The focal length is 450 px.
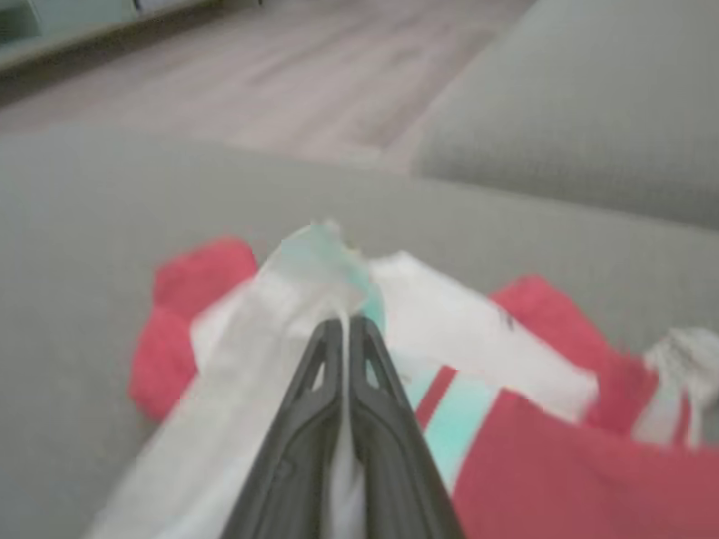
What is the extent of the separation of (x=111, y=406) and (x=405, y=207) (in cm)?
20.0

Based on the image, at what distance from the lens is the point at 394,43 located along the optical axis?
196.7cm

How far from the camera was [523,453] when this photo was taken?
127mm

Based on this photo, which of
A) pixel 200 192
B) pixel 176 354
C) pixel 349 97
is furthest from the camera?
pixel 349 97

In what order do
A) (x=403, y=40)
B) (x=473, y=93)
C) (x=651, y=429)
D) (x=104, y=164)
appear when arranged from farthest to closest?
(x=403, y=40) → (x=473, y=93) → (x=104, y=164) → (x=651, y=429)

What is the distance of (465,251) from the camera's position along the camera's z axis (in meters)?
0.249

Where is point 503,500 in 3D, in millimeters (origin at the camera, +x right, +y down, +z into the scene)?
(39, 63, 119)

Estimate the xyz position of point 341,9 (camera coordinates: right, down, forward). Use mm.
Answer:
(-99, -1420, 2523)

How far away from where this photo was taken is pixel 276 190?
319mm

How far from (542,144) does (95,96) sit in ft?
5.785

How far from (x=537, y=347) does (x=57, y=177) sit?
0.376m

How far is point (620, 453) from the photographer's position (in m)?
0.129

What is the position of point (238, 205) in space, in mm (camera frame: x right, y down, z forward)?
(-81, -42, 299)

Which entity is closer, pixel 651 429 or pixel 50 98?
pixel 651 429

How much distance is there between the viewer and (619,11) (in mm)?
715

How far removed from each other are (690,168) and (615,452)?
0.364 meters

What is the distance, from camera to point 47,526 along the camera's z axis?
0.142 metres

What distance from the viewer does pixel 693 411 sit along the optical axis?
155 mm

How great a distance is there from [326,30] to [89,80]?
3.519ft

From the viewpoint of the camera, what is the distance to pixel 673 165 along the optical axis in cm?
39.9

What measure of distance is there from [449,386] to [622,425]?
2.36 inches

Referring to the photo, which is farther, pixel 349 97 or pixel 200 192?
pixel 349 97
